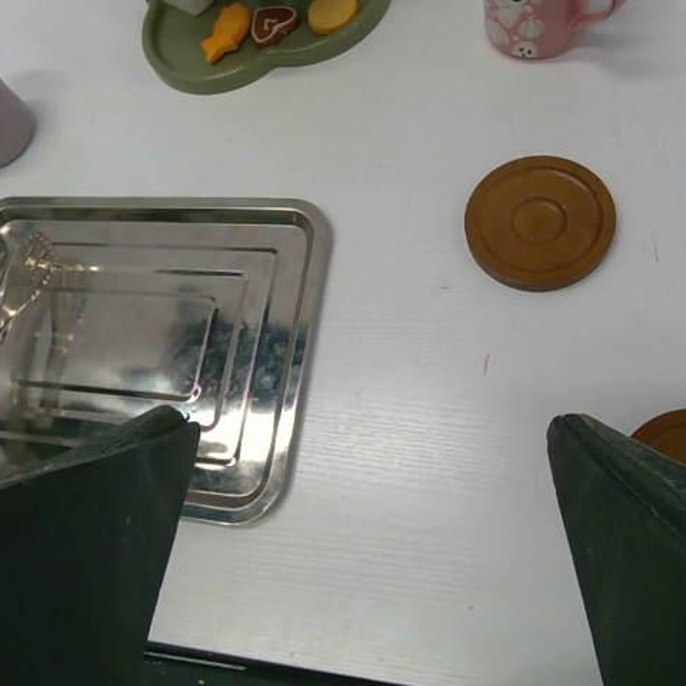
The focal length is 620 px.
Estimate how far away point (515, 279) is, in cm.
44.4
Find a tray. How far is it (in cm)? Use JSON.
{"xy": [172, 317], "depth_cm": 50.1}
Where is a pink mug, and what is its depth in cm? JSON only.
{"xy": [533, 27], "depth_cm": 48.0}
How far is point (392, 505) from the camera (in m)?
0.419
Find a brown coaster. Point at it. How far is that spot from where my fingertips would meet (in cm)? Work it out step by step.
Where the fingertips would meet: at (369, 415), depth ~ 14.9 cm
Brown coaster: at (542, 207), depth ~ 46.2 cm
Ahead = object depth - fingertip depth = 46.2 - 14.9 = 31.3 cm
Right of the fingertips ~ 12.4 cm
Down from the fingertips ~ -11.7 cm
Distance = sqrt(ahead**2 + right**2 + down**2) = sqrt(31.3**2 + 12.4**2 + (-11.7)**2) = 35.6 cm
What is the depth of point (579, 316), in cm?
43.5
